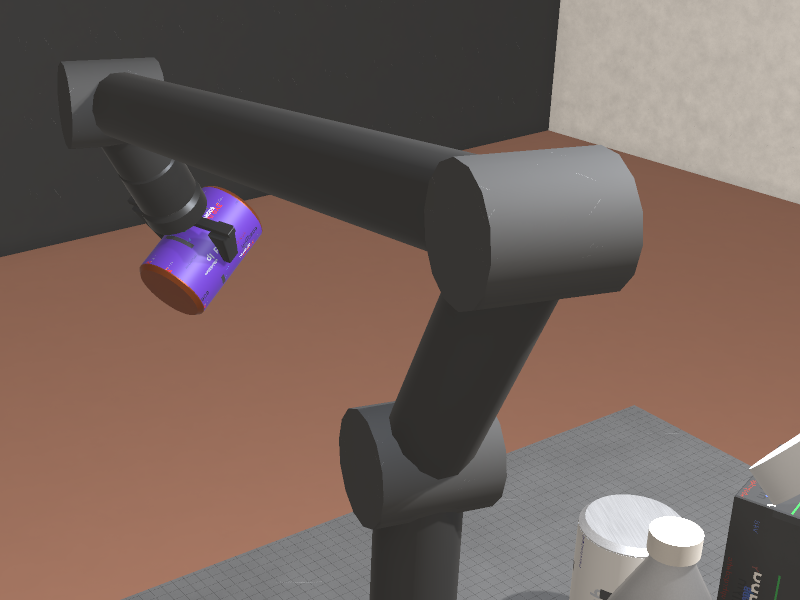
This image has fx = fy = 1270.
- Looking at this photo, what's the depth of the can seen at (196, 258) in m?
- Maybe 1.19 meters.
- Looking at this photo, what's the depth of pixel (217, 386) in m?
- Maybe 3.13 meters.
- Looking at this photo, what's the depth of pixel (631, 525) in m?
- Maybe 0.85 meters.
